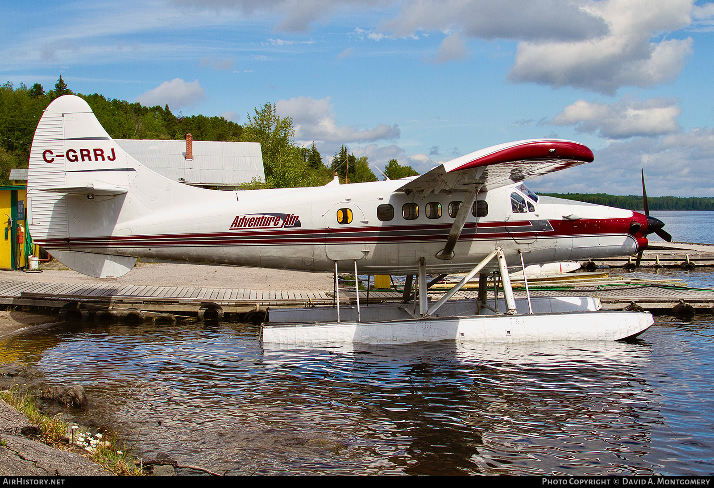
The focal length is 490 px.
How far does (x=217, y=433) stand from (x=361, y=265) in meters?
5.19

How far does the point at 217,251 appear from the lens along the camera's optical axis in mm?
10266

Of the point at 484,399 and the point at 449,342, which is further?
the point at 449,342

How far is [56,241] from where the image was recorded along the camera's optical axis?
1023 cm

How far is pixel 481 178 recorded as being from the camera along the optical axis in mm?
9547

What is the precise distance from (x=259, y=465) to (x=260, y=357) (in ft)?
14.6

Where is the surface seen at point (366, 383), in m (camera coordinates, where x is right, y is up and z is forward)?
(0.15, -2.36, 8.34)

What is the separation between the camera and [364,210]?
34.2ft

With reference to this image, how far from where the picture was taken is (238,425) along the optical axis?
21.6 feet

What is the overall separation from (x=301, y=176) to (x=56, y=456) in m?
33.4

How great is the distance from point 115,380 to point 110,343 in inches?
114

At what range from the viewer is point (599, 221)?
1114cm

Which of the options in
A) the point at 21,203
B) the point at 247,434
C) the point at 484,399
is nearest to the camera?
the point at 247,434

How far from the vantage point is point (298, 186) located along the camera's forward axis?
33.1 meters

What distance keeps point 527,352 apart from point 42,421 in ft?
27.2

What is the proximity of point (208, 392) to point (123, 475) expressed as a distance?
3253 mm

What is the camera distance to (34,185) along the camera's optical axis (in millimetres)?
10117

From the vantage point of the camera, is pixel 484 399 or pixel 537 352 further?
pixel 537 352

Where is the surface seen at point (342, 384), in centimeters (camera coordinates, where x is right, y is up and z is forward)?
(-25, -236, 829)

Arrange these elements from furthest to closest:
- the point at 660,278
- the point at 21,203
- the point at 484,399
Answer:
the point at 660,278 > the point at 21,203 > the point at 484,399

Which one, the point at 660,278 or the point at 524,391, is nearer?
the point at 524,391

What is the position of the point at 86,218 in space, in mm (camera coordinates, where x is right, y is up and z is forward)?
(-5630, 539, 10281)

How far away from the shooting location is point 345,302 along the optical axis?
1399 centimetres
